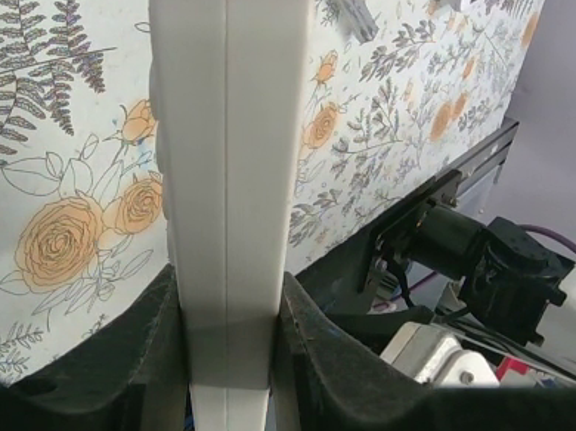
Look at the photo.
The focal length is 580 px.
Which has the larger distance to the camera, point x=64, y=80 or point x=79, y=371?
Point x=64, y=80
Which has the larger distance to the camera, point x=384, y=391 or point x=522, y=95?
Point x=522, y=95
Which has the larger distance to the camera, point x=56, y=377 or point x=369, y=47?
Point x=369, y=47
Point x=64, y=80 and point x=79, y=371: distance?
5.5 in
What is the depth value of point x=73, y=300?
9.3 in
